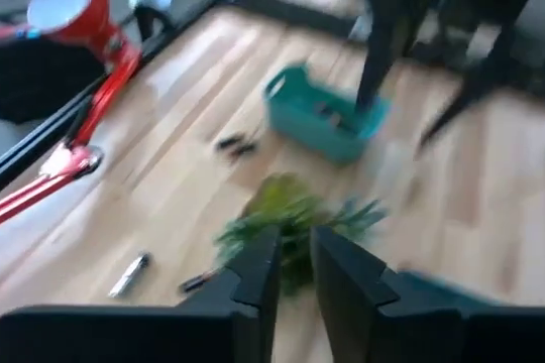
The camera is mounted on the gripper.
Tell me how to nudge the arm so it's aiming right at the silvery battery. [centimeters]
15.5 cm left, then 14.8 cm down.
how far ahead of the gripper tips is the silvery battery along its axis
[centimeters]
18.8 cm.
